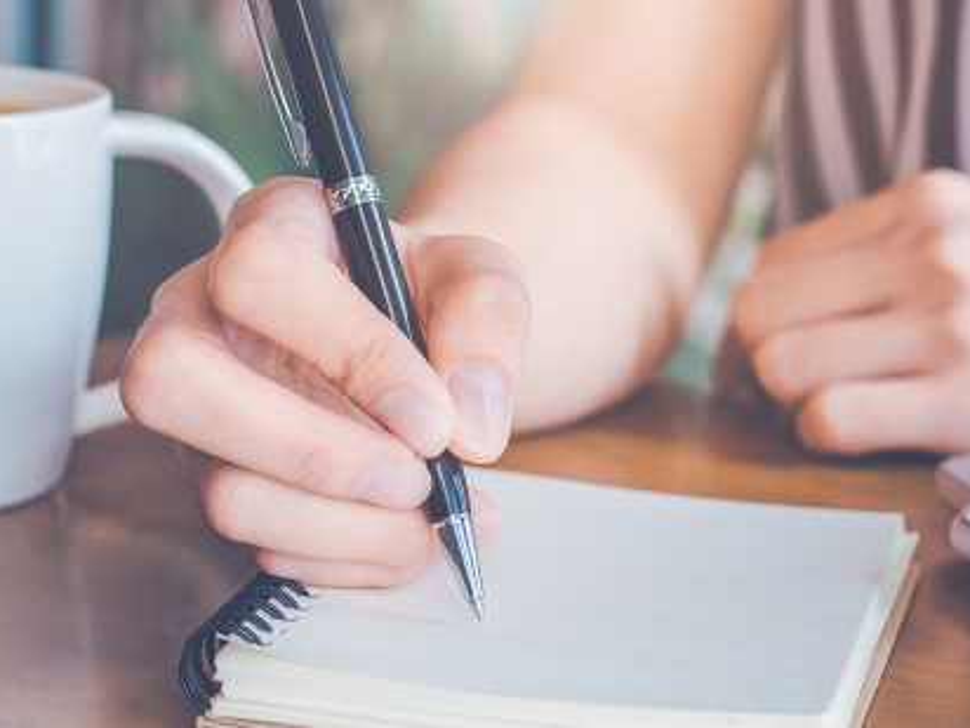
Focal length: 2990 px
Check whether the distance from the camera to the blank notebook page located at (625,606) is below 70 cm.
yes
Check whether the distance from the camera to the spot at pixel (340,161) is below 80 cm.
yes
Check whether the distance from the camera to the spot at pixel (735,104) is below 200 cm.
yes
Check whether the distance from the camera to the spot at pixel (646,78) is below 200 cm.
yes
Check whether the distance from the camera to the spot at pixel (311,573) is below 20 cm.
no
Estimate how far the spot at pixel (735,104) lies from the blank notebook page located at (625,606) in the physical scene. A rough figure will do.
I get 15 in.
